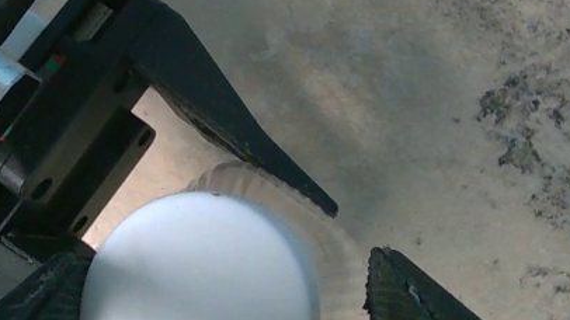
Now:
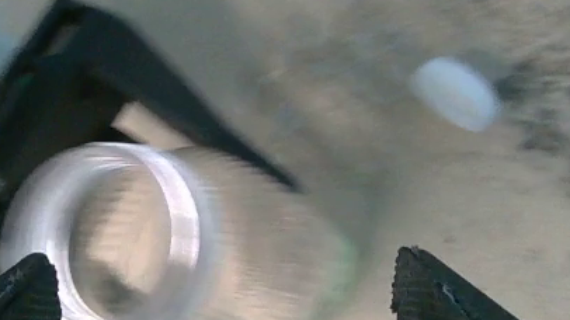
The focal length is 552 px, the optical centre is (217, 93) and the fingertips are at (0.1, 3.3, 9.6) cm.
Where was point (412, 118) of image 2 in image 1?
[400, 118]
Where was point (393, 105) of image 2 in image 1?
[383, 103]
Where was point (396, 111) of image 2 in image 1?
[385, 109]
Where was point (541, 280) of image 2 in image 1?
[497, 288]
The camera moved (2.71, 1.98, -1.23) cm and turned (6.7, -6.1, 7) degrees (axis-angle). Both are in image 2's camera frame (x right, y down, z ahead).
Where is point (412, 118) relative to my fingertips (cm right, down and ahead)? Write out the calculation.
Match in image 1: (400, 118)
Lens distortion: small
Corrected for the turn = (400, 118) rotated by (-6.7, 6.1, -7) degrees = (476, 158)
Shift in x = 476 − 412 = 64 px
Pixels from centre = 476 − 217 = 259 px
Depth = (focal length × move right − pixels from centre × move ahead) / shift = (552 × 2.71 − 259 × (-1.23)) / 64 = (1495.92 − (-318.57)) / 64 = 1814.49 / 64 = 28.4 cm
Right of the camera = (x − centre x) × depth / focal length = (412 − 217) × 28.4 / 552 = 10.0 cm
Down from the camera = (y − centre y) × depth / focal length = (118 − 93) × 28.4 / 552 = 1.3 cm
From the fingertips = (right, down, depth) − fingertips = (10.0, 1.3, 28.4) − (0.1, 3.3, 9.6) = (9.9, -2.0, 18.8) cm
If I closed now, would that point be between the fingertips? no
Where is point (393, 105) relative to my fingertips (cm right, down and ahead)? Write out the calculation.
Match in image 1: (383, 103)
Lens distortion: small
Corrected for the turn = (383, 103) rotated by (-6.7, 6.1, -7) degrees = (455, 145)
Shift in x = 455 − 393 = 62 px
Pixels from centre = 455 − 217 = 238 px
Depth = (focal length × move right − pixels from centre × move ahead) / shift = (552 × 2.71 − 238 × (-1.23)) / 62 = (1495.92 − (-292.74)) / 62 = 1788.66 / 62 = 28.8 cm
Right of the camera = (x − centre x) × depth / focal length = (393 − 217) × 28.8 / 552 = 9.2 cm
Down from the camera = (y − centre y) × depth / focal length = (105 − 93) × 28.8 / 552 = 0.6 cm
From the fingertips = (right, down, depth) − fingertips = (9.2, 0.6, 28.8) − (0.1, 3.3, 9.6) = (9.1, -2.7, 19.2) cm
If I closed now, would that point be between the fingertips? no
